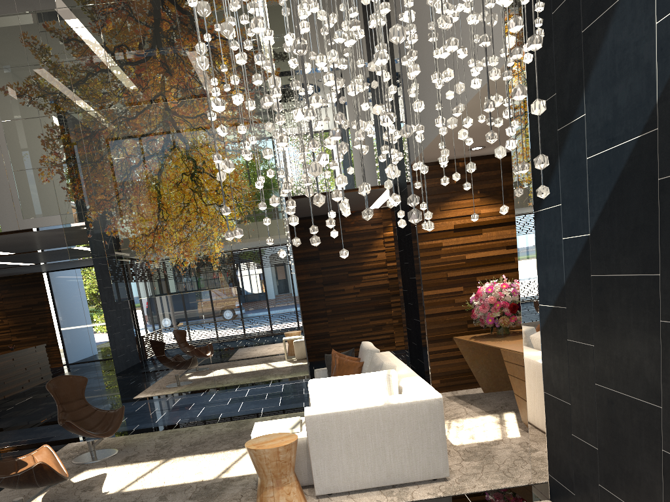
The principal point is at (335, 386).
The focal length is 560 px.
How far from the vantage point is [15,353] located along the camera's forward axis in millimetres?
12402

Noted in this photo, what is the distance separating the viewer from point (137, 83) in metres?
6.73

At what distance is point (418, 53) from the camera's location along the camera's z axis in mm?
5588

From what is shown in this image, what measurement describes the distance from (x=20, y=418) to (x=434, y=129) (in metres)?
7.79

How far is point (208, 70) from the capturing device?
22.1 ft

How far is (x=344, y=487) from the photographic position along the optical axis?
167 inches

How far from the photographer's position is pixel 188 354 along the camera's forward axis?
8.28 m

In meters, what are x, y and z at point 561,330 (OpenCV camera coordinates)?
(1.30, -0.32, 3.25)

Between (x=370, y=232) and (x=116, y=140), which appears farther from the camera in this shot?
(x=370, y=232)

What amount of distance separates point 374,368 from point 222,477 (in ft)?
5.48

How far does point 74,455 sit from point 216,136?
164 inches

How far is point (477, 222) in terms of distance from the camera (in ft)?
22.3

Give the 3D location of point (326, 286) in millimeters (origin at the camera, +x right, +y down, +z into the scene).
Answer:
(-174, -1965, 11099)

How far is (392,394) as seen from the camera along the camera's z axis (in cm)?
437

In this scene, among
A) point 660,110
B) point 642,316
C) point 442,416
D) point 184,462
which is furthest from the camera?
point 184,462

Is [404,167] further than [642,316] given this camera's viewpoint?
Yes

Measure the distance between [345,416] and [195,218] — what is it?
4.15 metres

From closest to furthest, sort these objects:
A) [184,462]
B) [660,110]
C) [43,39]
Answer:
[660,110] < [184,462] < [43,39]

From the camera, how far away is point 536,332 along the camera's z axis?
3.61 m

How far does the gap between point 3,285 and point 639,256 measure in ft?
58.6

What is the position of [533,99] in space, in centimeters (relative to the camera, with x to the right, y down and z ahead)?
(113, -163, 320)

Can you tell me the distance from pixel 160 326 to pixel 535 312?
599 cm

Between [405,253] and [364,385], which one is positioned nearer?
[364,385]
